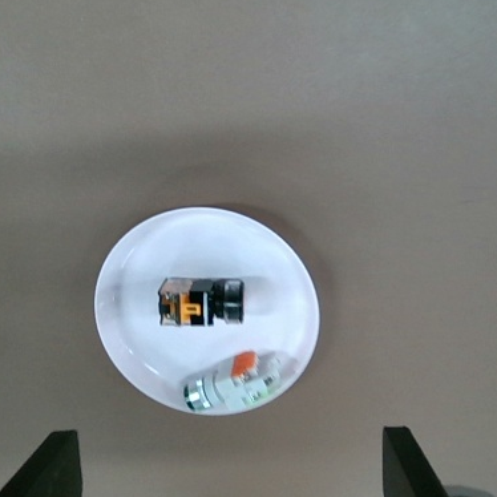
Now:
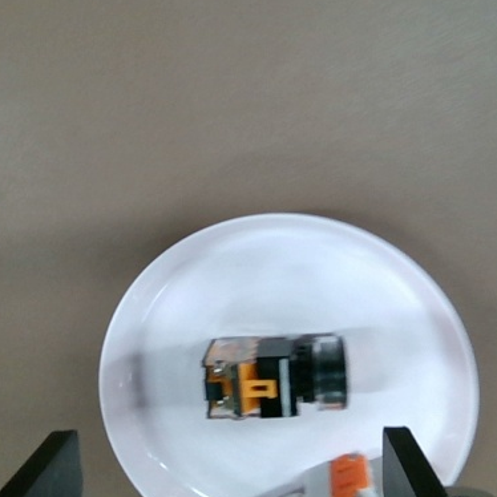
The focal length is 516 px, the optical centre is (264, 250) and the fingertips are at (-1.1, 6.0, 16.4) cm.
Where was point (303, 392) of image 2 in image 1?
[216, 312]
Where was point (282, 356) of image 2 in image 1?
[204, 291]
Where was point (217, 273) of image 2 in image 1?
[169, 238]
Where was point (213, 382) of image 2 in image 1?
[164, 304]
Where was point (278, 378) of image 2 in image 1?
[202, 303]
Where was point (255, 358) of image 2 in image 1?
[189, 291]
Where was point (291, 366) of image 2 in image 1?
[210, 297]
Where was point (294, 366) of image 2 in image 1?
[212, 297]
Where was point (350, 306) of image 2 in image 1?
[251, 263]
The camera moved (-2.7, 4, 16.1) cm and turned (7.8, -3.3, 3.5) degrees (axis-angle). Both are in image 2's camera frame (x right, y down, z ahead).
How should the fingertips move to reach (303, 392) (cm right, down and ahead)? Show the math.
In image 1: (216, 312)
Lens distortion: small
Corrected for the turn = (216, 312) rotated by (-7.8, 3.3, -3.5) degrees = (251, 387)
Disparity in x = 251 − 303 = -52 px
Pixels from centre = 251 − 264 = -13 px
Depth = (focal length × move right − pixels from centre × move ahead) / disparity = (516 × (-2.7) − (-13) × 16.1) / (-52) = (-1393.2 − (-209.3)) / (-52) = -1183.9 / (-52) = 22.8 cm
Right of the camera = (x − centre x) × depth / focal length = (303 − 264) × 22.8 / 516 = 1.7 cm
Down from the camera = (y − centre y) × depth / focal length = (392 − 250) × 22.8 / 516 = 6.3 cm
From the fingertips = (right, down, depth) − fingertips = (1.7, 6.3, 22.8) − (-1.1, 6.0, 16.4) = (2.8, 0.3, 6.4) cm
Would the fingertips close on that exact spot? no
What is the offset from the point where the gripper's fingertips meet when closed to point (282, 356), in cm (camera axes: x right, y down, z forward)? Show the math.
In image 1: (204, 291)
Lens distortion: small
Corrected for the turn = (204, 291) rotated by (-7.8, 3.3, -3.5) degrees = (238, 365)
Disparity in x = 238 − 282 = -44 px
Pixels from centre = 238 − 264 = -26 px
Depth = (focal length × move right − pixels from centre × move ahead) / disparity = (516 × (-2.7) − (-26) × 16.1) / (-44) = (-1393.2 − (-418.6)) / (-44) = -974.6 / (-44) = 22.2 cm
Right of the camera = (x − centre x) × depth / focal length = (282 − 264) × 22.2 / 516 = 0.8 cm
Down from the camera = (y − centre y) × depth / focal length = (356 − 250) × 22.2 / 516 = 4.6 cm
From the fingertips = (right, down, depth) − fingertips = (0.8, 4.6, 22.2) − (-1.1, 6.0, 16.4) = (1.9, -1.4, 5.8) cm
Would the fingertips close on that exact spot? no
